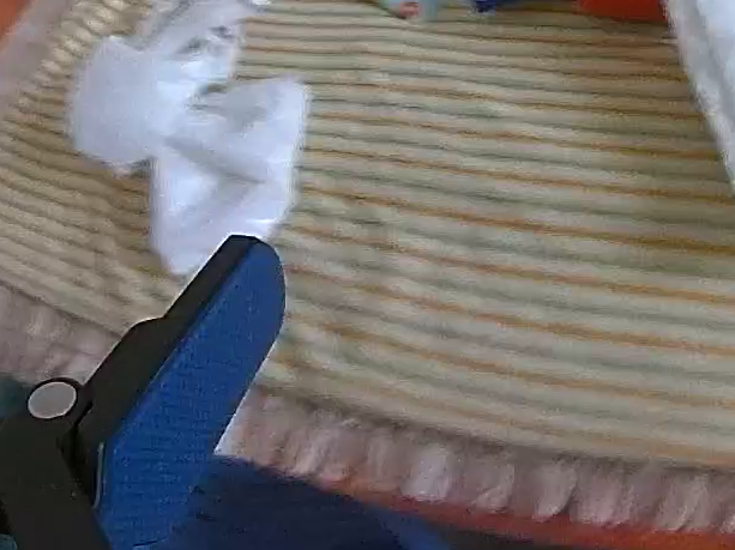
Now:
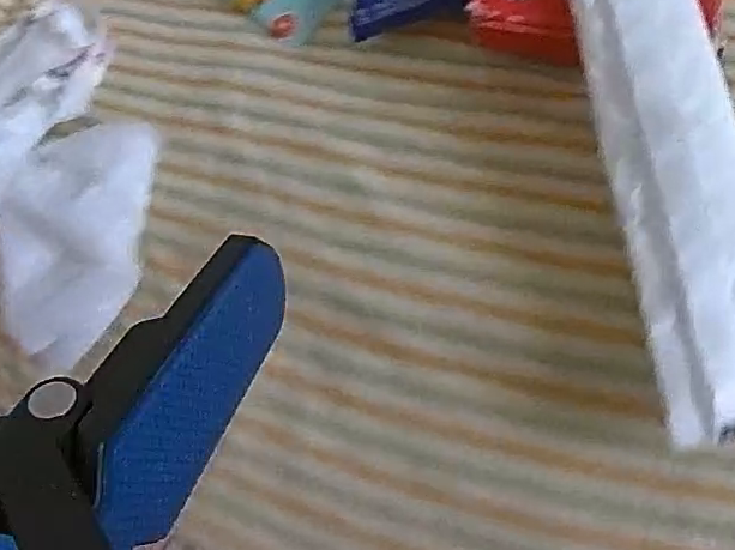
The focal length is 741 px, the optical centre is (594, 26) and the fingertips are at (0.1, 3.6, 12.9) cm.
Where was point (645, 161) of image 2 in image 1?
[718, 70]
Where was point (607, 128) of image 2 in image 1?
[689, 51]
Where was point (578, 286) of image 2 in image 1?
[676, 169]
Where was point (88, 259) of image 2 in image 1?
[251, 180]
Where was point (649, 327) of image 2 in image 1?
[733, 176]
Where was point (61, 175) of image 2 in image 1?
[220, 118]
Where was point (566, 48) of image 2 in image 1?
[652, 4]
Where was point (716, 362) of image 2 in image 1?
out of view
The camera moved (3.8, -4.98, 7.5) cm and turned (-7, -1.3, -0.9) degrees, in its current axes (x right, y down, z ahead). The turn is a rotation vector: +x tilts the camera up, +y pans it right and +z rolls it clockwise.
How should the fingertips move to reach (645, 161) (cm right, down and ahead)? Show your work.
Match in image 1: (718, 70)
Lens distortion: small
With the camera's turn undone = (718, 70) rotated by (7, 1.3, 0.9) degrees = (735, -19)
Parallax in y = -19 - 161 = -180 px
Pixels from centre = -19 - 26 = -45 px
Depth = (focal length · move down - pixels from centre · move ahead) / parallax = (741 · (-4.98) - (-45) · 7.5) / (-180) = (-3690.18 - (-337.5)) / (-180) = -3352.68 / (-180) = 18.6 cm
Right of the camera = (x - centre x) · depth / focal length = (645 - 594) · 18.6 / 741 = 1.3 cm
Down from the camera = (y - centre y) · depth / focal length = (161 - 26) · 18.6 / 741 = 3.4 cm
From the fingertips = (right, down, depth) - fingertips = (1.3, 3.4, 18.6) - (0.1, 3.6, 12.9) = (1.2, -0.2, 5.7) cm
Between the fingers? no
